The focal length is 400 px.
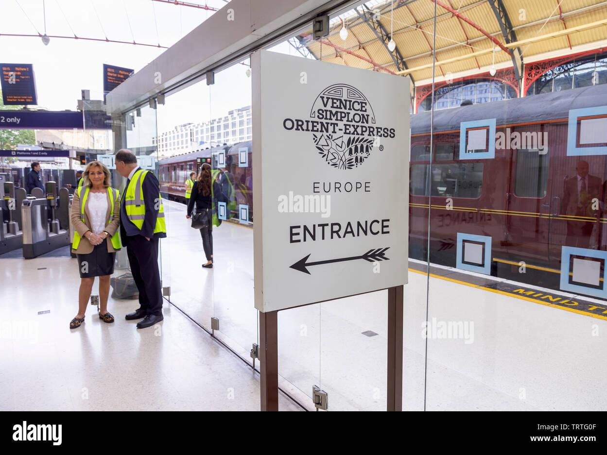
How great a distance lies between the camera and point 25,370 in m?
2.85

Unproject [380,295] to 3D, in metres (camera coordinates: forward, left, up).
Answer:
(2.40, -0.46, -0.41)

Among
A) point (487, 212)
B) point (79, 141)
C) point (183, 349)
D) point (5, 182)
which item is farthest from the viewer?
point (79, 141)

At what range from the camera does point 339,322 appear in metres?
2.99

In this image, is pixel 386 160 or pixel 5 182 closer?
pixel 386 160

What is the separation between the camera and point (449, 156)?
2.18 m

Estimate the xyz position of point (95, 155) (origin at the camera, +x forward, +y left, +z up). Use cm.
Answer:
(484, 250, 87)

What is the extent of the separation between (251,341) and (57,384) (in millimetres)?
1324

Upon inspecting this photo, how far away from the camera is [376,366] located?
8.71 feet

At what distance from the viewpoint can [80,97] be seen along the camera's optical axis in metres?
5.35

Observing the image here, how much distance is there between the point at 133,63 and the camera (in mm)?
14044

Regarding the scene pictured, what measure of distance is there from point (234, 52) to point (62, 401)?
267 centimetres

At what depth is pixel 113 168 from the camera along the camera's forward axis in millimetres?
4790

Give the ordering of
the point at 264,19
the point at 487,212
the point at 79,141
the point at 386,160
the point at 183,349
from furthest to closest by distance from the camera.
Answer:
1. the point at 79,141
2. the point at 183,349
3. the point at 264,19
4. the point at 487,212
5. the point at 386,160

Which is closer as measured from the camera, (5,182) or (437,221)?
(437,221)

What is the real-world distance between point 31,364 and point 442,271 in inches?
116

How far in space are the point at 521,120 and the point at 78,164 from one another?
1542 cm

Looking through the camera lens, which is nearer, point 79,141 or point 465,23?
point 465,23

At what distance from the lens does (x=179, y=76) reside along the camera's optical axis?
387 centimetres

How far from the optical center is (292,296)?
60.6 inches

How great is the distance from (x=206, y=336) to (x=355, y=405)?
5.67ft

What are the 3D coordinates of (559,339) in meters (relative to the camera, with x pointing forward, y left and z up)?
(1.93, -1.23, -0.54)
